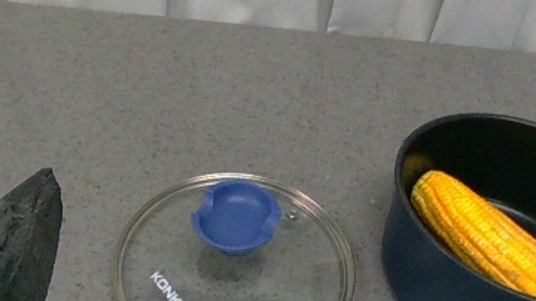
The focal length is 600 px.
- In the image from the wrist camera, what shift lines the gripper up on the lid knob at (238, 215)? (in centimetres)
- 1.7 centimetres to the left / 21.7 centimetres down
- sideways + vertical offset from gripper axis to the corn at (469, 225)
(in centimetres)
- 13.5 centimetres to the right / 21.1 centimetres down
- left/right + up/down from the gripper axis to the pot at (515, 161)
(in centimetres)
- 19.9 centimetres to the right / 21.9 centimetres down
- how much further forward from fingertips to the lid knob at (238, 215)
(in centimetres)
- 22.9 centimetres
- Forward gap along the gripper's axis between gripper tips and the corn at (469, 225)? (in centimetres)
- 21.2 centimetres
